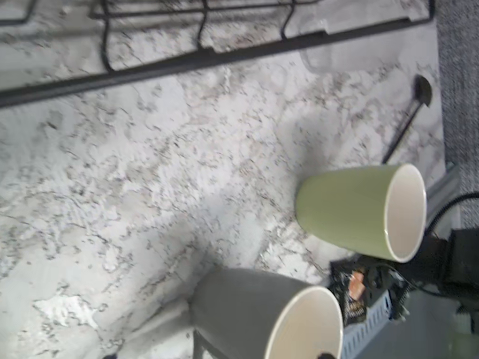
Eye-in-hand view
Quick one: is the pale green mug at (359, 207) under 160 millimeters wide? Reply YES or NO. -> YES
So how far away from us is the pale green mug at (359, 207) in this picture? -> I'd say 27.5 centimeters.
